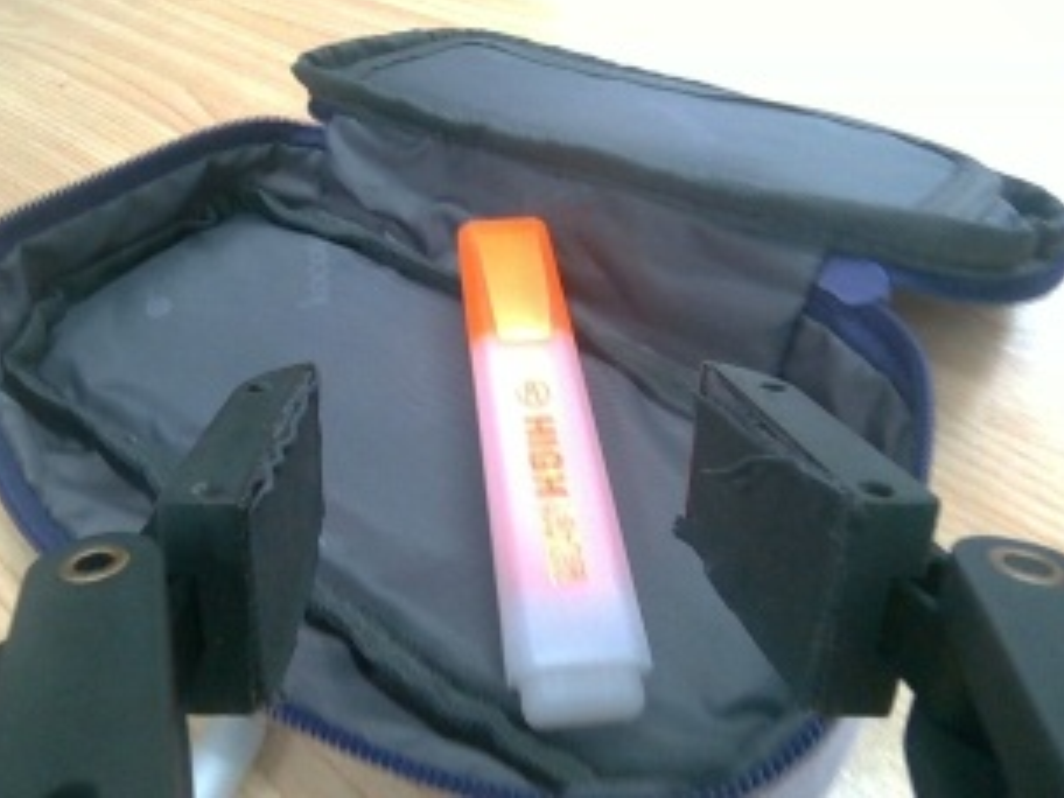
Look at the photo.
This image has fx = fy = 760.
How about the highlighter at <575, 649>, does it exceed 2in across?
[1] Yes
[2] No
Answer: 2
